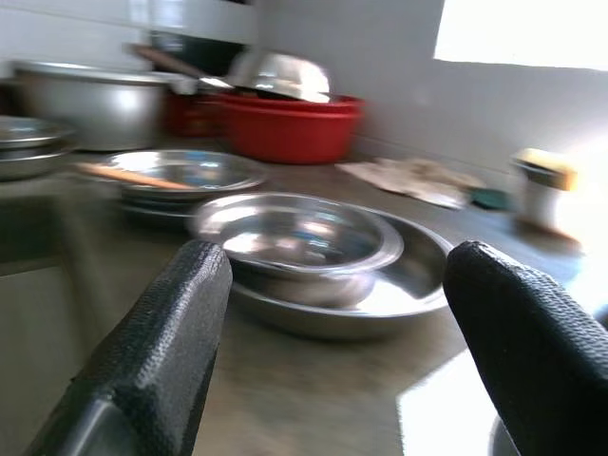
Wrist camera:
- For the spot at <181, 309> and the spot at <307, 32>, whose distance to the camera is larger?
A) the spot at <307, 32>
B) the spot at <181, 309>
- A
